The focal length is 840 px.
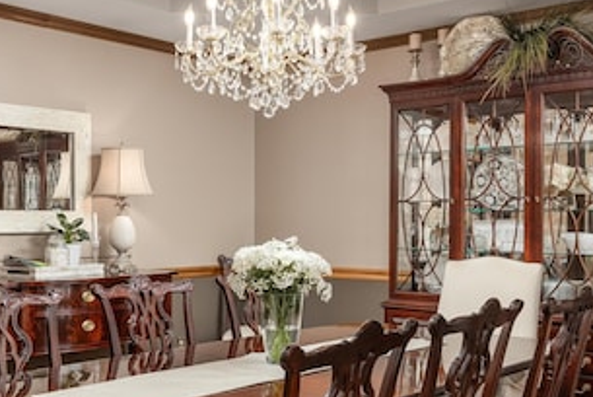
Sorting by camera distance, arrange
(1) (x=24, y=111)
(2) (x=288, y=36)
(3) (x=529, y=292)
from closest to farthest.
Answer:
(2) (x=288, y=36), (3) (x=529, y=292), (1) (x=24, y=111)

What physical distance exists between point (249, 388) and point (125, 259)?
260cm

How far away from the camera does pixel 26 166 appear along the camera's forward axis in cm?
469

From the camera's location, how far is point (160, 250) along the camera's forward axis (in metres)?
5.52

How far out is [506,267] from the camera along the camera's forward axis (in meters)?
4.06

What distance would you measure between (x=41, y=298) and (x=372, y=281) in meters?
3.11

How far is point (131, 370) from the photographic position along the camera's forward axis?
287cm

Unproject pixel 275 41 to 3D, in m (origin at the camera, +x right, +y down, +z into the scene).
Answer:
(-0.08, -0.57, 3.11)

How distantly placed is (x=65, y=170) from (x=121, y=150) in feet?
1.17

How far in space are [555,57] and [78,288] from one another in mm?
2770

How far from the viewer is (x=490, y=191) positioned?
188 inches

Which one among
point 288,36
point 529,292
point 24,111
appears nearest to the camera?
point 288,36

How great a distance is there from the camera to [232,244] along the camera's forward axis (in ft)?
20.0

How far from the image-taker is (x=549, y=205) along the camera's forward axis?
4.60 metres

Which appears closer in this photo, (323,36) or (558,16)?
(323,36)

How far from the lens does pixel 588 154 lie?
14.8 feet

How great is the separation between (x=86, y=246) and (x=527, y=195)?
2520 mm

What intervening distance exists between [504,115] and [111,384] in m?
2.91

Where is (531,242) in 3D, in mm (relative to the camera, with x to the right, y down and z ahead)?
(1223, 232, 4622)

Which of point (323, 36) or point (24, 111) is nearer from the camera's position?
point (323, 36)

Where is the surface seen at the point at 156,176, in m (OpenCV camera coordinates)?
(-0.93, -0.15, 5.52)

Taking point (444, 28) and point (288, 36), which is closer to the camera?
point (288, 36)

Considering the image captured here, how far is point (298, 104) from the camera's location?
6.04m
